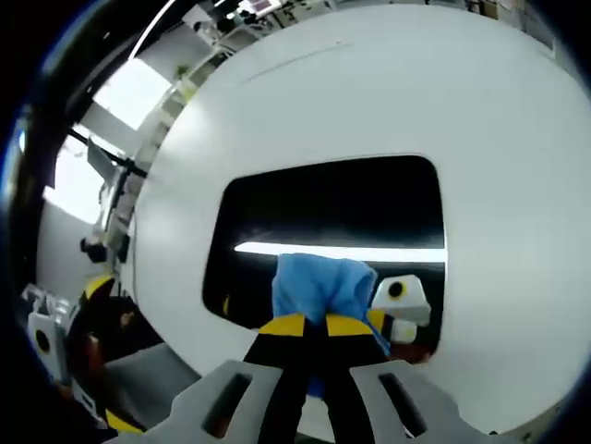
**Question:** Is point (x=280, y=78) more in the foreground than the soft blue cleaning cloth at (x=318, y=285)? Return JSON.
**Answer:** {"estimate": false}

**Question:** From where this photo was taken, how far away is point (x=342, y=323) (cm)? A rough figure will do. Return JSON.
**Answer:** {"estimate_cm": 9}

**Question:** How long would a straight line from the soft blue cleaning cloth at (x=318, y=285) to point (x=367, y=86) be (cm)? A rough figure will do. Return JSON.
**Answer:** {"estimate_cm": 24}

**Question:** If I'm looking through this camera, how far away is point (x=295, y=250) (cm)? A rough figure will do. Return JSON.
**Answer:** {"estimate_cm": 16}

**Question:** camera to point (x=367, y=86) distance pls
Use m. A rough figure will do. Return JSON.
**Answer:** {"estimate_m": 0.19}

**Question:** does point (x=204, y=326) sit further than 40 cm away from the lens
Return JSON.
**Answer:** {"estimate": false}

